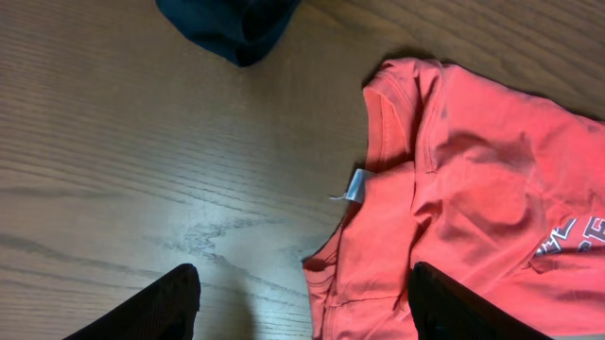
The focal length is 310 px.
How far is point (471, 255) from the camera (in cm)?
30.0
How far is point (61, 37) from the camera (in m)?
0.234
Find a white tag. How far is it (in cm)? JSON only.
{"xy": [355, 192], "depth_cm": 29.6}
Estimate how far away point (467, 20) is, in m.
0.287
